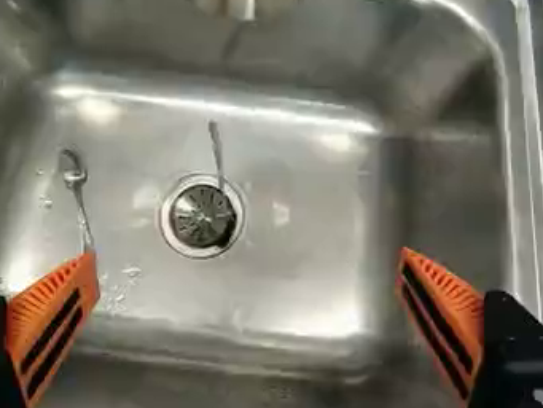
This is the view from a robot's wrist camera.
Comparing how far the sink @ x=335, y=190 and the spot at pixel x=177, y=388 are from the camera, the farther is the sink @ x=335, y=190.
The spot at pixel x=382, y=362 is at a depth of 44.1 cm.
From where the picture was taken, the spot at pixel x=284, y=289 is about 47.5 cm away.
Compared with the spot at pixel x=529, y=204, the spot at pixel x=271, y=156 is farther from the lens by 18.9 cm.
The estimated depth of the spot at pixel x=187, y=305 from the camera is 46.2 cm.
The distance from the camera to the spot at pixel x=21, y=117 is 45.5 cm.
